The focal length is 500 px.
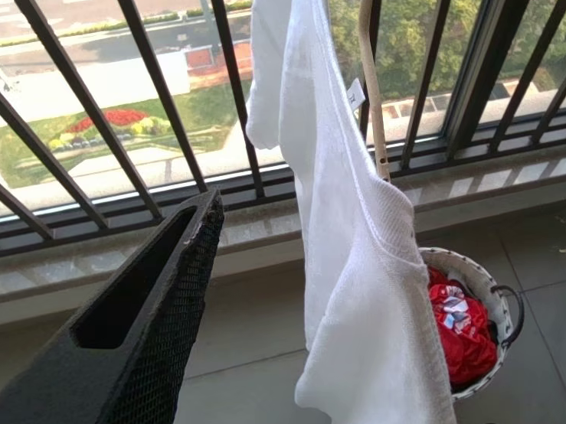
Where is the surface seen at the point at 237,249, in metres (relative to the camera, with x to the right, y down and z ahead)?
(-0.093, 0.082, 1.112)

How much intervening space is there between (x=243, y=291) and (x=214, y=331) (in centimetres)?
11.5

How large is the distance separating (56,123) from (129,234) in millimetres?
304

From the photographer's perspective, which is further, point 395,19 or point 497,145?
point 497,145

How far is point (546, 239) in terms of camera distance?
1.31 metres

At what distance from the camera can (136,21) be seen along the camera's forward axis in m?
0.70

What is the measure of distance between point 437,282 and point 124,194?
686 mm

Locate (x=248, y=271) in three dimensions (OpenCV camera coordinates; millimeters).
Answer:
(-79, 150, 1280)

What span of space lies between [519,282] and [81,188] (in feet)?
3.52

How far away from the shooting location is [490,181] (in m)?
1.18

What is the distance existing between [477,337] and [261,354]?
512 millimetres

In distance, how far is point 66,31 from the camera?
0.72 meters

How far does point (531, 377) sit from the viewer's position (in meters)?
1.18

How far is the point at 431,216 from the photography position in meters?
1.26

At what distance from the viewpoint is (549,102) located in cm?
113.4

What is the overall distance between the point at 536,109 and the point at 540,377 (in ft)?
2.21

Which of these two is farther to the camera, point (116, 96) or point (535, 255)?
point (535, 255)

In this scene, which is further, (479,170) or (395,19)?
(479,170)

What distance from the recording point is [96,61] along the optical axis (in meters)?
0.77

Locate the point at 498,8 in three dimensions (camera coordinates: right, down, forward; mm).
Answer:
(374, -352, 829)

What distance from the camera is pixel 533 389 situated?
3.834 feet
